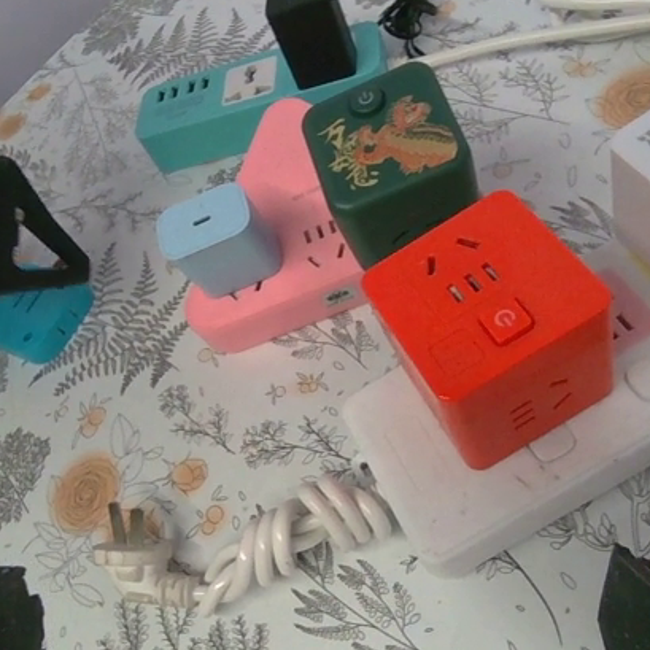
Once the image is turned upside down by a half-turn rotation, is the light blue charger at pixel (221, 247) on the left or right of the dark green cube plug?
right
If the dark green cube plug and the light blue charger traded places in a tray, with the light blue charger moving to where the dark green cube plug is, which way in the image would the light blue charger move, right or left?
right
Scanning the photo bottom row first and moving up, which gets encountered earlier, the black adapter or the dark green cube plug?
the dark green cube plug
